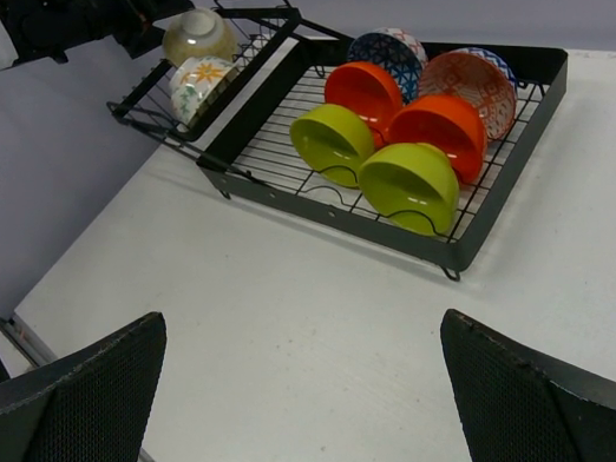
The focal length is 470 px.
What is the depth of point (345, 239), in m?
0.563
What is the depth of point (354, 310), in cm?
50.6
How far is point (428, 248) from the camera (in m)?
0.449
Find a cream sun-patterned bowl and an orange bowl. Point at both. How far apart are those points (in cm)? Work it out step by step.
Cream sun-patterned bowl: at (200, 80), depth: about 58.5 cm
Orange bowl: at (444, 121), depth: about 46.8 cm
Offset in the image plane: about 28.8 cm
Depth offset = 58.5 - 46.8 = 11.7 cm
Distance = sqrt(offset in the image plane^2 + depth offset^2) = sqrt(28.8^2 + 11.7^2) = 31.1 cm
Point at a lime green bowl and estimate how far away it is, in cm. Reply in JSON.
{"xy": [336, 151], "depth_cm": 58.6}
